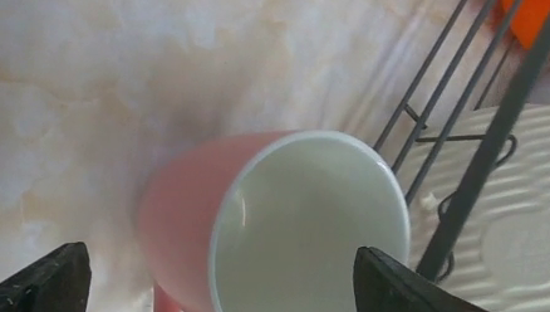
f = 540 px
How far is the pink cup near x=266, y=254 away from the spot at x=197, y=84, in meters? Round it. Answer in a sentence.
The distance from the pink cup near x=266, y=254 to the spot at x=197, y=84 is 0.09 m.

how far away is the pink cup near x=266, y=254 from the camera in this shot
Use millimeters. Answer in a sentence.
Seen from the camera, the pink cup near x=266, y=254 lies at a depth of 247 mm.

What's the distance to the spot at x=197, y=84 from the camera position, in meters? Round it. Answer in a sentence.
Along the camera's viewing axis, the spot at x=197, y=84 is 0.27 m out.

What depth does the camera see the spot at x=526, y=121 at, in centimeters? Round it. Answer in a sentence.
The distance between the lens and the spot at x=526, y=121 is 28 cm.

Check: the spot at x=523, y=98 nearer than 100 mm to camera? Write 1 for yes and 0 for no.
0

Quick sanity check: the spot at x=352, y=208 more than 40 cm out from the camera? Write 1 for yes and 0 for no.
0

